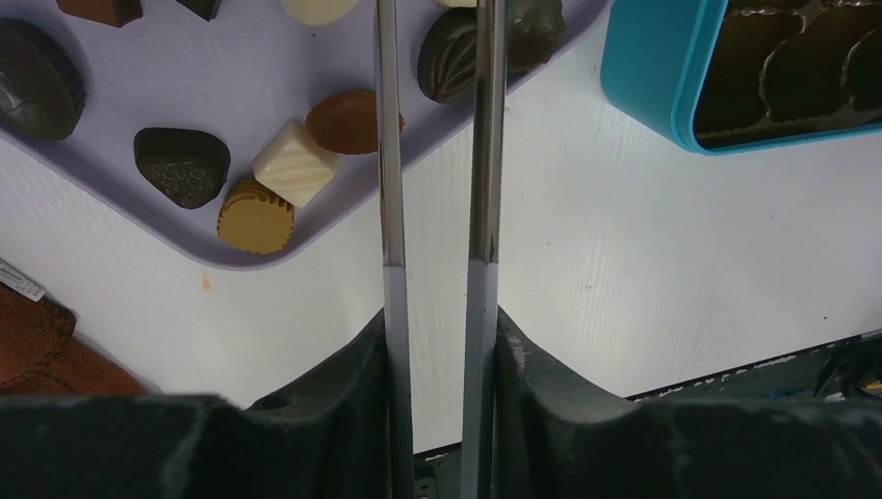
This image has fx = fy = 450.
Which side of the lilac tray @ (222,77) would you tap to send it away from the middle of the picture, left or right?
Right.

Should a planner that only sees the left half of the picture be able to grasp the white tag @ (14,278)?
Yes.

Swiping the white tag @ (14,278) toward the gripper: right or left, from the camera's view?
Right.

